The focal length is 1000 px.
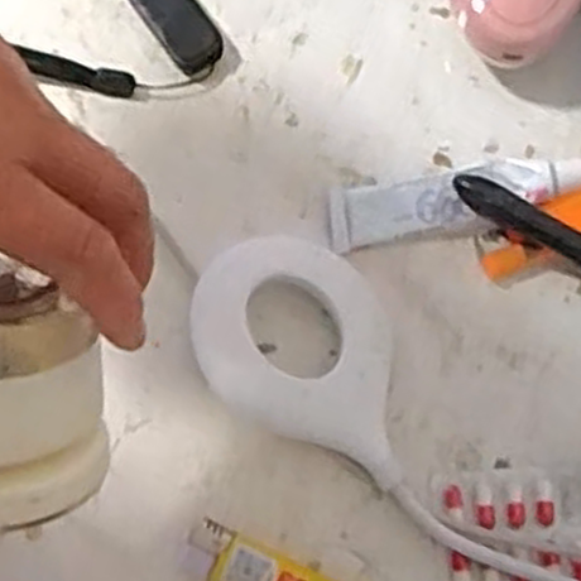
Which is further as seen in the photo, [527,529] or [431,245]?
[431,245]

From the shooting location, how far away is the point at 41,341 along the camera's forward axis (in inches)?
11.44

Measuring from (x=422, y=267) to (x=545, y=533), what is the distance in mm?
125

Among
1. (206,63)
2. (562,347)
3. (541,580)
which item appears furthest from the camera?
(206,63)

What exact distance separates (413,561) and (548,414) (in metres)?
0.09

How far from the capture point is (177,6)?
1.552ft

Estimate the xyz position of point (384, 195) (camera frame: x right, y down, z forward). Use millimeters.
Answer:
(42, -42, 444)

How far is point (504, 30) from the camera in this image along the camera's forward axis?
1.428 feet

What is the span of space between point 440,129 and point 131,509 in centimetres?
21.7

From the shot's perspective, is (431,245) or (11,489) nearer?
(11,489)

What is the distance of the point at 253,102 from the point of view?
18.41 inches

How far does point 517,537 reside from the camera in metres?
0.40

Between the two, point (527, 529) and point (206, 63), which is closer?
point (527, 529)

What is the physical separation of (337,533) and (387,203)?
0.14 m

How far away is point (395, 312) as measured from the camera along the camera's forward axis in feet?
1.43

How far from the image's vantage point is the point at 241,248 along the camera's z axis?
426 mm

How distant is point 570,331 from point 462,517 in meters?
0.10

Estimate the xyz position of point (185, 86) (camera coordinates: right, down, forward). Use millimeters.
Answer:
(-48, -93, 473)

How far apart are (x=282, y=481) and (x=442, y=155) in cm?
16.3

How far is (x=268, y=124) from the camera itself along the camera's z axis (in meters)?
0.47

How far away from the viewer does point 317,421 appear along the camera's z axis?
0.40 metres

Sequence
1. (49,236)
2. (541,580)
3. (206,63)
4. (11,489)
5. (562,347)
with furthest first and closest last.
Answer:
(206,63)
(562,347)
(541,580)
(11,489)
(49,236)

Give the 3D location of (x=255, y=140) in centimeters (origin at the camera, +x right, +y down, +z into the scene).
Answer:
(-1.5, -6.7, 46.2)
